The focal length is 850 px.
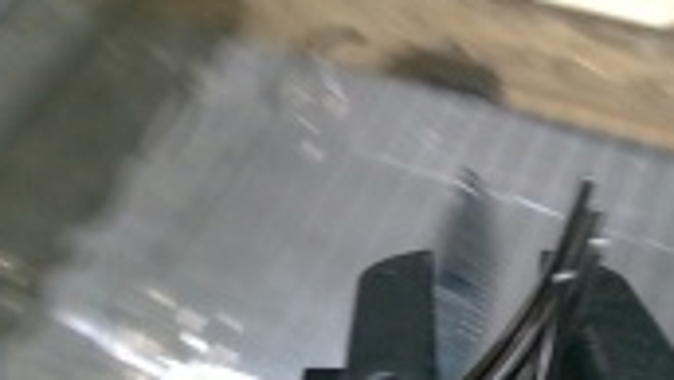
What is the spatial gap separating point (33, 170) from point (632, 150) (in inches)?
6.55

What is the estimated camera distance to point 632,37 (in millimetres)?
236

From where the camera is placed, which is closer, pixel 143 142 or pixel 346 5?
pixel 143 142

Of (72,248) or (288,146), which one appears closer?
(72,248)

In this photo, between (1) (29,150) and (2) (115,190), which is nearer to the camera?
(1) (29,150)

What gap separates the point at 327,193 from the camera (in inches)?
9.97

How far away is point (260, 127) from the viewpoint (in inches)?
10.68

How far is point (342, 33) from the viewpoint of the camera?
11.20 inches

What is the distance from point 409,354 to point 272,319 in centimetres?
15.5

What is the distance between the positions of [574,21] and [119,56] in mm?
127

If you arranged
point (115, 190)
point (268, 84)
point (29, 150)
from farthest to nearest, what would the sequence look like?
point (268, 84) → point (115, 190) → point (29, 150)

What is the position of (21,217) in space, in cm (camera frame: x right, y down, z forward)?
(-8.2, 0.8, 22.8)

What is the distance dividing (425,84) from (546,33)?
4.3cm

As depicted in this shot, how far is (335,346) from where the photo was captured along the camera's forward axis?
0.730ft

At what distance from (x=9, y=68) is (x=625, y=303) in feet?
0.557

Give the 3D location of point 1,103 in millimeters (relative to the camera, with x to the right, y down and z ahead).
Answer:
(-80, -20, 213)

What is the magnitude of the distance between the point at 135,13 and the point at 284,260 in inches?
3.01

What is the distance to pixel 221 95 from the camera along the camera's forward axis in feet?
0.849

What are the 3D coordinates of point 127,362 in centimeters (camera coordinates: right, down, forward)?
(-5.5, 4.6, 22.8)

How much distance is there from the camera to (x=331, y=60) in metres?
0.285

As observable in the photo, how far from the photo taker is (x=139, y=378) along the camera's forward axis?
22.5 centimetres

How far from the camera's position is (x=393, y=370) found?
76 mm

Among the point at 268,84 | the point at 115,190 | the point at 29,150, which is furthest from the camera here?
the point at 268,84
